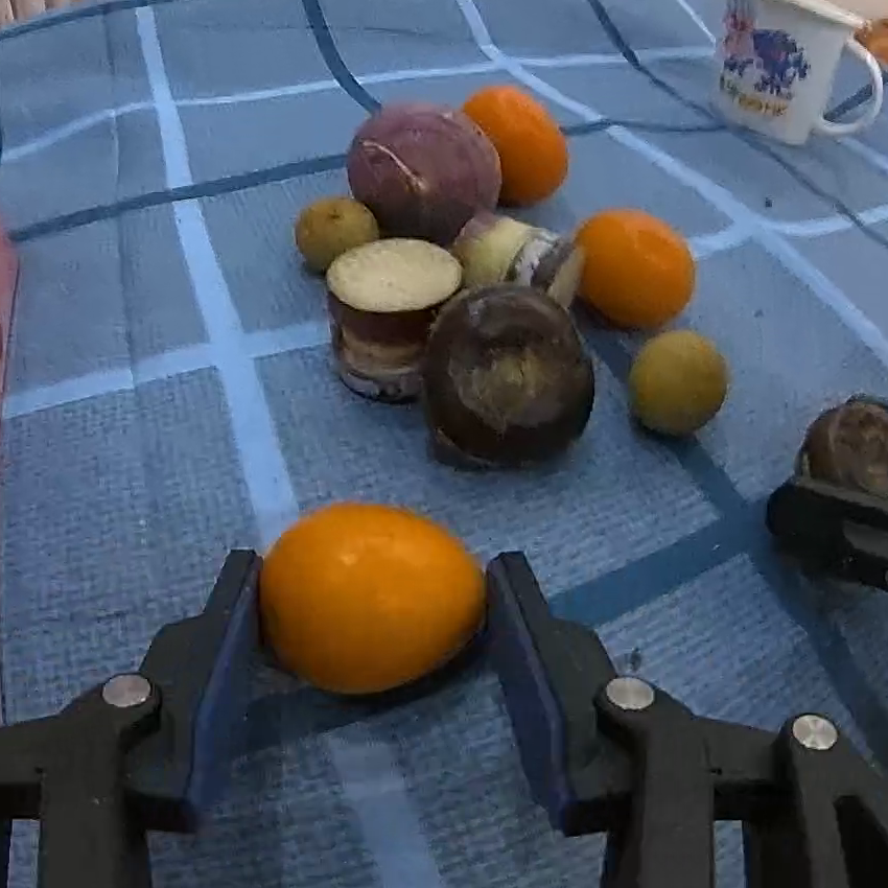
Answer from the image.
The white printed mug located at (785, 40) and the dark round fruit located at (507, 366) sit about 320 millimetres from each other.
In camera coordinates, the white printed mug located at (785, 40) has a depth of 269 millimetres.
Of the dark round fruit located at (507, 366) and the orange located at (373, 597), the lower depth value goes to the orange.
The span of the orange located at (373, 597) from edge to edge is 39 millimetres.
